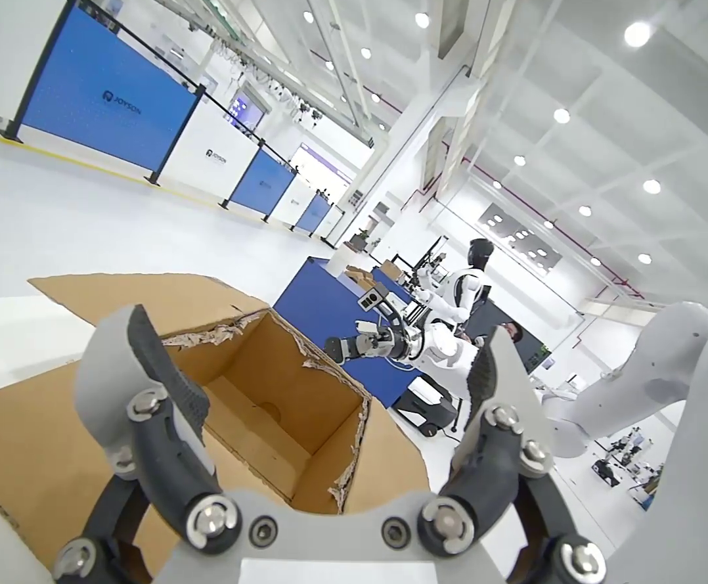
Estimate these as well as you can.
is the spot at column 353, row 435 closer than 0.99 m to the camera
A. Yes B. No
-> A
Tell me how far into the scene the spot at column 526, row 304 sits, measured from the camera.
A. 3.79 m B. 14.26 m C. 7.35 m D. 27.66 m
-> C
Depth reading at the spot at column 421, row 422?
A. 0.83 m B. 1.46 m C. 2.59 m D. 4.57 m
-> C
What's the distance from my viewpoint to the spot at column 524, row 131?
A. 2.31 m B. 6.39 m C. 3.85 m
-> B
